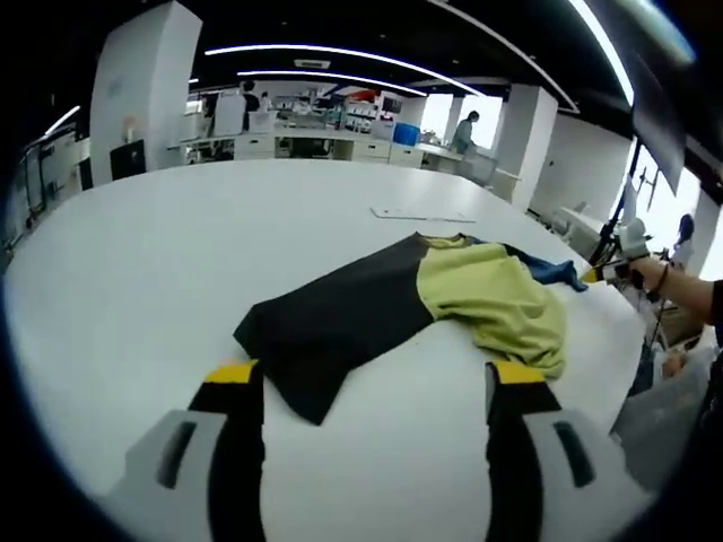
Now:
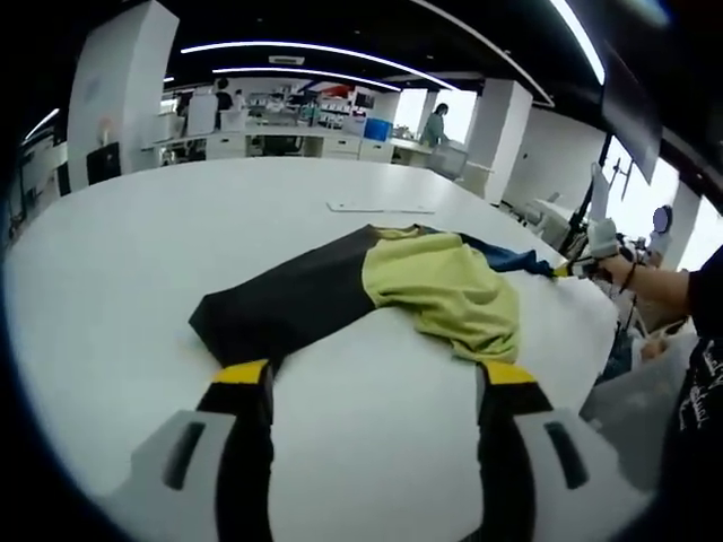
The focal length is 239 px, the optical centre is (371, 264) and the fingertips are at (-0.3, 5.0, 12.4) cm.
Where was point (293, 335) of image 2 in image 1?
[350, 348]
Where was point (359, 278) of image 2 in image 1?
[415, 289]
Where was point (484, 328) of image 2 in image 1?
[537, 341]
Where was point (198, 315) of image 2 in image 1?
[244, 327]
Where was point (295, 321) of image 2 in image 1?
[352, 333]
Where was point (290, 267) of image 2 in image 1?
[344, 275]
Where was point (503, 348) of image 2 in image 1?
[553, 362]
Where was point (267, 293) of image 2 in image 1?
[320, 302]
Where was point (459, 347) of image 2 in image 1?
[515, 361]
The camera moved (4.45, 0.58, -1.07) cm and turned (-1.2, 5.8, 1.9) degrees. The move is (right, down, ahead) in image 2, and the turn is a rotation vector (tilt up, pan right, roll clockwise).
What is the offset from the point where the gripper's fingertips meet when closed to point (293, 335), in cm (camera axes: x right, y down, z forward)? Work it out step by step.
Same point in image 1: (350, 348)
Lens distortion: too large to triangulate
Depth by eye ≈ 23.2 cm
Right of the camera ≈ -8.2 cm
Down from the camera ≈ 7.4 cm
From the fingertips = (right, down, depth) - fingertips = (-8.2, 7.4, 23.2) - (-0.3, 5.0, 12.4) = (-7.9, 2.4, 10.8) cm
Between the fingers? no
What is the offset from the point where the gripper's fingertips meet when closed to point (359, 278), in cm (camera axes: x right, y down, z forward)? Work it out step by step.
Same point in image 1: (415, 289)
Lens distortion: small
Corrected for the turn = (415, 289) rotated by (1.2, -5.8, -1.9) degrees = (391, 283)
Disparity in x = 391 - 359 = 32 px
Pixels from centre = 391 - 371 = 20 px
Depth = (focal length * move right - pixels from centre * move ahead) / disparity = (239 * 4.45 - 20 * (-1.07)) / 32 = (1063.55 - (-21.4)) / 32 = 1084.95 / 32 = 33.9 cm
Right of the camera = (x - centre x) * depth / focal length = (359 - 371) * 33.9 / 239 = -1.7 cm
Down from the camera = (y - centre y) * depth / focal length = (278 - 264) * 33.9 / 239 = 2.0 cm
From the fingertips = (right, down, depth) - fingertips = (-1.7, 2.0, 33.9) - (-0.3, 5.0, 12.4) = (-1.4, -3.0, 21.5) cm
Between the fingers? no
